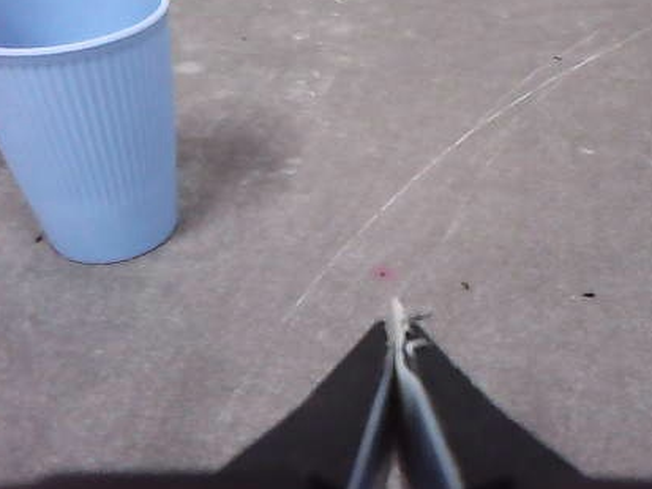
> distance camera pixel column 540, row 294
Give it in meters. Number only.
0.295
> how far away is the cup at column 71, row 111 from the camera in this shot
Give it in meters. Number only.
0.270
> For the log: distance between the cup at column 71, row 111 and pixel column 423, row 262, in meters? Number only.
0.154
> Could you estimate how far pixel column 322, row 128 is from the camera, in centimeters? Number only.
40.6
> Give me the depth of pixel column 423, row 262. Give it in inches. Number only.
12.4
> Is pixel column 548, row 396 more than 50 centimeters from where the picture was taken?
no
